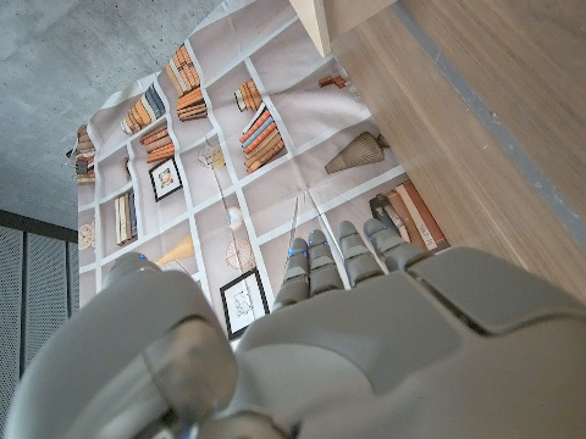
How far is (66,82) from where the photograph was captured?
37.09 inches

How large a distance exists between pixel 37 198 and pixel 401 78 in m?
1.641

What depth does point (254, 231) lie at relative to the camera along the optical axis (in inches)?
24.04

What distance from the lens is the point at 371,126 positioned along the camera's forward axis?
0.601 m

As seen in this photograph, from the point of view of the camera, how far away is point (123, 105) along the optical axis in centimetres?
90.3

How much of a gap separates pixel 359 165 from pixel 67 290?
1.608 m

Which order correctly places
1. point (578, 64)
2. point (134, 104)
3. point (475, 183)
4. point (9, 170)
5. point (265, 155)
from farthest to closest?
point (9, 170) > point (134, 104) > point (265, 155) > point (475, 183) > point (578, 64)

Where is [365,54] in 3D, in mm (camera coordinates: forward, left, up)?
(489, -127, 267)

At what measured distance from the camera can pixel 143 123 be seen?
89.0cm

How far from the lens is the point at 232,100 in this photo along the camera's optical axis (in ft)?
2.541

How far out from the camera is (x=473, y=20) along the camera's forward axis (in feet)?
0.761

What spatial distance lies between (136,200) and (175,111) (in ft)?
0.937

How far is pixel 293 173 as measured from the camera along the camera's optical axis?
2.051 feet

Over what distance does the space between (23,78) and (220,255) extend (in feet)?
3.003

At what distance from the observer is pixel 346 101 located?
24.91 inches

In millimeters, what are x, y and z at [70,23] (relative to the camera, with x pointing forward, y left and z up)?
(820, 675, 544)

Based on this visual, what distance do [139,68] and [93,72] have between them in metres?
0.150

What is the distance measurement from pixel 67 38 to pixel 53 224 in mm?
1008

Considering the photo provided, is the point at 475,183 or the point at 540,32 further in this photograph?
the point at 475,183

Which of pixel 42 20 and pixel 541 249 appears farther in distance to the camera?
pixel 42 20

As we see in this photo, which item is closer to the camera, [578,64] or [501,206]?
[578,64]

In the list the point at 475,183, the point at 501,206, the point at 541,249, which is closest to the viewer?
the point at 541,249

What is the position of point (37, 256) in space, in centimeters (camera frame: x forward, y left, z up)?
(131.5, 127.1, -17.1)
